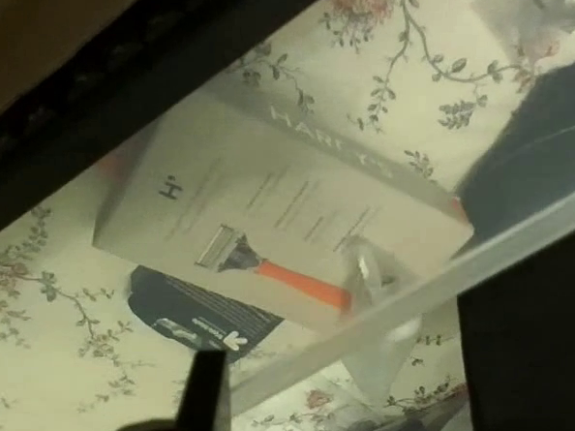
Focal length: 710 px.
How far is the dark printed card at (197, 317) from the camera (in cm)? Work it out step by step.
True size ≈ 10.1 cm
Edge pixels: (127, 292), (262, 341)
Apparent size = √((262 − 127)² + (341 − 292)²) = 144 px
Distance = focal length × true size ÷ apparent size = 710 × 10.1 ÷ 144 = 49.8 cm
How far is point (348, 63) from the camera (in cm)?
39.5
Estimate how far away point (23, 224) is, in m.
0.428
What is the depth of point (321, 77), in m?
0.399
